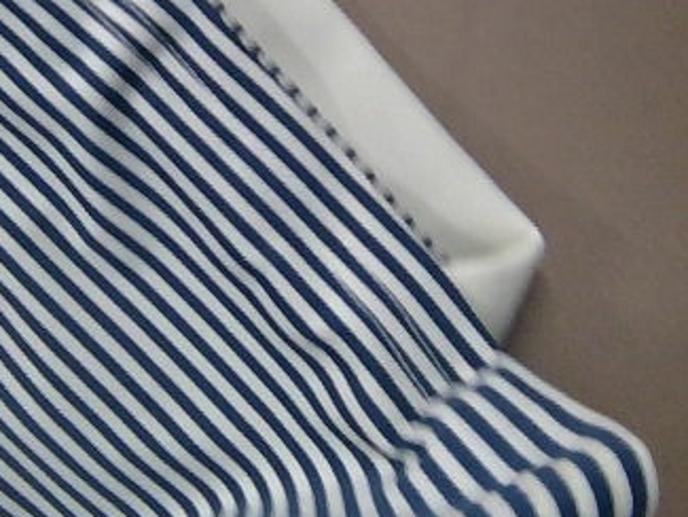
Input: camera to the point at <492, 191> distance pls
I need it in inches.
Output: ~9.3 in
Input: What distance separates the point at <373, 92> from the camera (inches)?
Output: ~9.3 in
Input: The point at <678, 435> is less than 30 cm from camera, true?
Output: Yes
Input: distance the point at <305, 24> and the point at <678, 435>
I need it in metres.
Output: ~0.132 m
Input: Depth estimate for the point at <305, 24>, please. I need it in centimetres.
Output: ~23.5 cm
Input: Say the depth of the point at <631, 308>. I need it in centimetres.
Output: ~24.3 cm
